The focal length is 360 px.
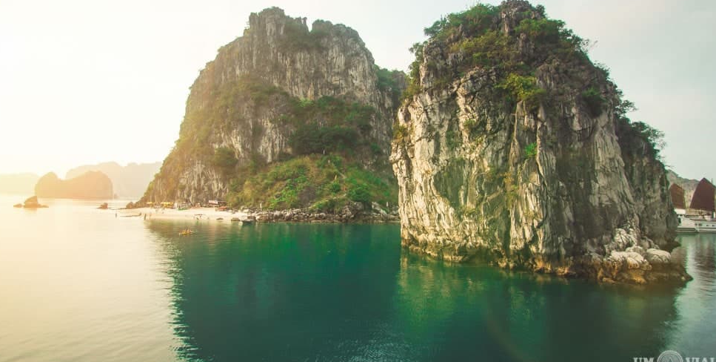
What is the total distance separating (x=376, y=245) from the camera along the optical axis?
47573mm

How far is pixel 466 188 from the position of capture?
34.7 m

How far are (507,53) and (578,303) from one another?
22.9 metres

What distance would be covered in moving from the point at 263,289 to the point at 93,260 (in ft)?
73.0

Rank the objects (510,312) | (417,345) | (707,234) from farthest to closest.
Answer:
1. (707,234)
2. (510,312)
3. (417,345)

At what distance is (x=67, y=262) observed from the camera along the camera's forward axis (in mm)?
35079

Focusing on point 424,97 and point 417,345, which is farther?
point 424,97

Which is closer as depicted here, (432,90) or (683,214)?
(432,90)

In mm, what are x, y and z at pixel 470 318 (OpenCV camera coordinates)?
(6477, 7888, 20314)

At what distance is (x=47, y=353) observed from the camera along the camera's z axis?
1609 cm

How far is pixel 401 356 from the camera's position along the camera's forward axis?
15829 mm

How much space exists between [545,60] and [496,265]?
19.8 meters

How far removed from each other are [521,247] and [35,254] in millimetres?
49727

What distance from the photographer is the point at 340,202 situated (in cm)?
7897

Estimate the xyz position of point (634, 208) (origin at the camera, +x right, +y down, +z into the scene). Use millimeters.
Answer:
(23780, 2389, 30249)

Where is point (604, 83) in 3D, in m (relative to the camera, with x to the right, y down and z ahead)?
(23.30, -9.18, 33.36)

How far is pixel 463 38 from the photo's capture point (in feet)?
123

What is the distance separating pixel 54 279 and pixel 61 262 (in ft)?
24.3

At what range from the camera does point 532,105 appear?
30.0 meters

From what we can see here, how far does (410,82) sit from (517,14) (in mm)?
12822

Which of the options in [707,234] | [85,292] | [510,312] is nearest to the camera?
[510,312]

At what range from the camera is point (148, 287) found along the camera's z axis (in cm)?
2676

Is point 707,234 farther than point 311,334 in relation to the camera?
Yes
